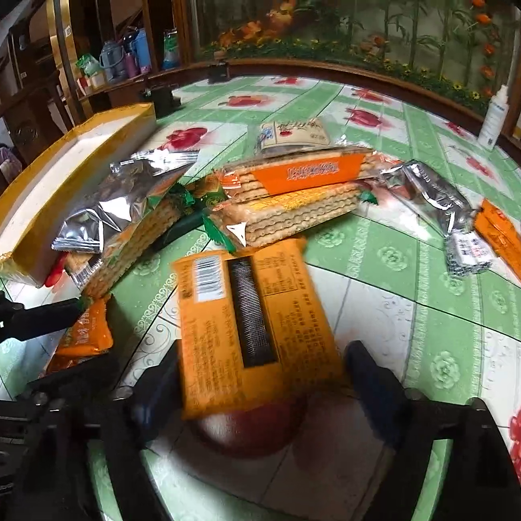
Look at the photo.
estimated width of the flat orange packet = 6.7 cm.
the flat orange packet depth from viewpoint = 11.1 cm.
